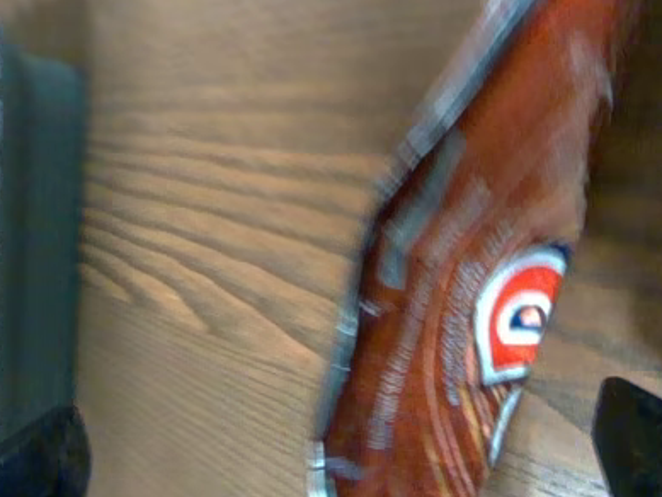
What's the depth of the point at (293, 201) in this frame? [cm]
18.4 cm.
Find the distance between the point at (50, 188) and the camera. [cm]
28.1 cm.
Distance between the point at (511, 450) and the point at (50, 188) please
[cm]
25.2 cm.
How much more distant from the viewpoint is the point at (171, 467) than the point at (511, 450)? [cm]
10.4 cm.
Which is closer: the point at (247, 457), the point at (567, 102)?
The point at (567, 102).
i need the depth for the point at (97, 370)
[cm]
28.4 cm.
